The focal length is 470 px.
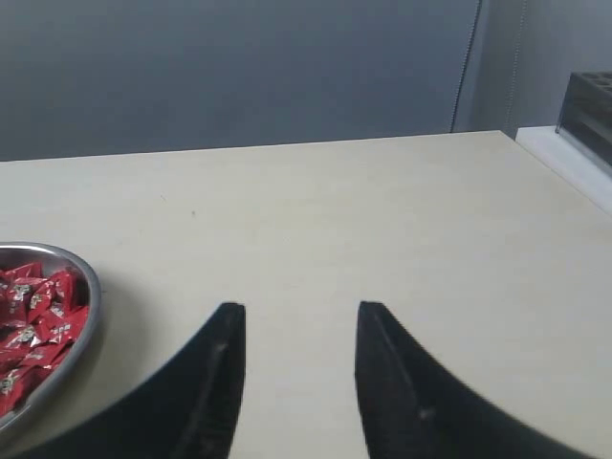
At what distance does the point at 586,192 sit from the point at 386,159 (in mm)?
238

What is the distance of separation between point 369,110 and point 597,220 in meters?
0.538

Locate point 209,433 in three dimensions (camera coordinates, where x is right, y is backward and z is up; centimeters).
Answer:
(-1.5, -7.7, -3.6)

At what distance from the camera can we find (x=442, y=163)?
62.7cm

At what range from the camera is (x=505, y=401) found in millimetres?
318

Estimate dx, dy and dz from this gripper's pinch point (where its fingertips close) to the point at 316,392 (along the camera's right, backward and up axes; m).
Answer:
(0.009, -0.206, -0.094)

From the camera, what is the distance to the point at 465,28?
3.018ft

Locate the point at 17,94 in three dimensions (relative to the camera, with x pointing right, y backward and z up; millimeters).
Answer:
(-481, -798, 194)

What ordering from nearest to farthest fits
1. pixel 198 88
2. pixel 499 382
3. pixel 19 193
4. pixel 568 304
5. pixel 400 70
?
pixel 499 382 < pixel 568 304 < pixel 19 193 < pixel 198 88 < pixel 400 70

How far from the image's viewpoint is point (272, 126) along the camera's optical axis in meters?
0.931

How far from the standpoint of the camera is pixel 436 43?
923 millimetres

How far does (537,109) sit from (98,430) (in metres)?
1.023

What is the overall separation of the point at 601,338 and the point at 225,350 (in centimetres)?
37.0

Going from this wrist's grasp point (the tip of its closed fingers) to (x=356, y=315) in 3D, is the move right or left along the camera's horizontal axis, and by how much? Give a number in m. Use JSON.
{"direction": "right", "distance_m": 0.043}

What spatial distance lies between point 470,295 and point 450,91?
0.684 metres

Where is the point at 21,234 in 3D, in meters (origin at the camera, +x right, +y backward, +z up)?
(-0.297, -0.500, -0.026)

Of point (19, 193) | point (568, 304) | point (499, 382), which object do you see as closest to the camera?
point (499, 382)

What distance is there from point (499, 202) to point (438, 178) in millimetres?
81

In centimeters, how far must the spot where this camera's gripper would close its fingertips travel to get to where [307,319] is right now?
27.1

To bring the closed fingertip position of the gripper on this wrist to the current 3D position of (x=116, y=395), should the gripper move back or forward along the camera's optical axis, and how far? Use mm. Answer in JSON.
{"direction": "forward", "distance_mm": 208}

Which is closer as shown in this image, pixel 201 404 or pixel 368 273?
pixel 201 404

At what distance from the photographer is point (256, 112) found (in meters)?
0.908

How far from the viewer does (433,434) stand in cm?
6.5

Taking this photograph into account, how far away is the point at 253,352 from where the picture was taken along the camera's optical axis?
1.171ft

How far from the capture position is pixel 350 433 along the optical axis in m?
0.300

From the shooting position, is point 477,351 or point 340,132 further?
point 340,132

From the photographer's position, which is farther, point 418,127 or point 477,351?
point 418,127
